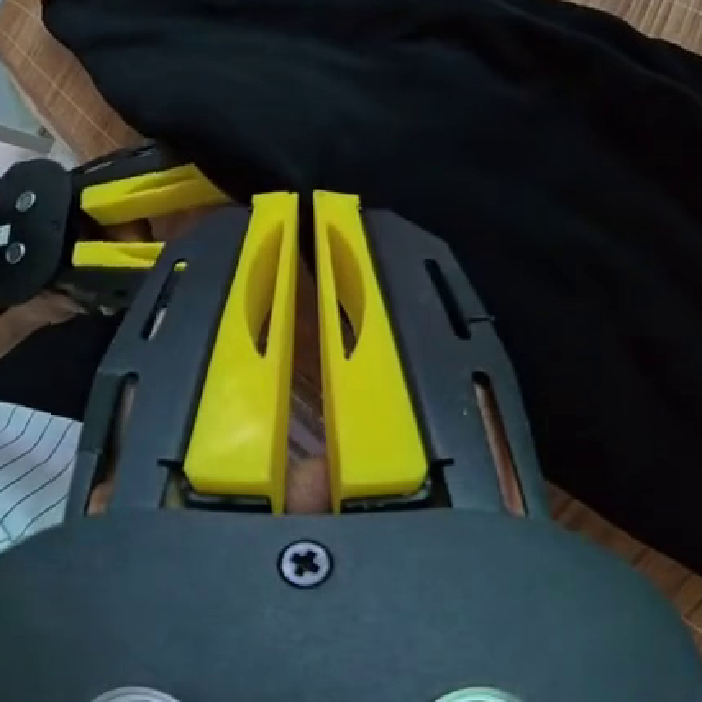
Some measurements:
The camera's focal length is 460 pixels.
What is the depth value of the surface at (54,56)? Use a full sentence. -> Along the camera's viewing axis, the surface at (54,56) is 55.9 cm out.
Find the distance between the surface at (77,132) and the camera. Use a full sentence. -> The surface at (77,132) has a depth from the camera of 52.5 cm.
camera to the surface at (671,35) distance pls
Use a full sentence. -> In camera coordinates, the surface at (671,35) has a depth of 24.1 cm.
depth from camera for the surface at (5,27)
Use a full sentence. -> The distance from the camera to the surface at (5,27) is 67.8 cm.
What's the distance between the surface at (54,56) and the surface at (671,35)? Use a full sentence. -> The actual distance between the surface at (54,56) and the surface at (671,35) is close to 87.4 cm.
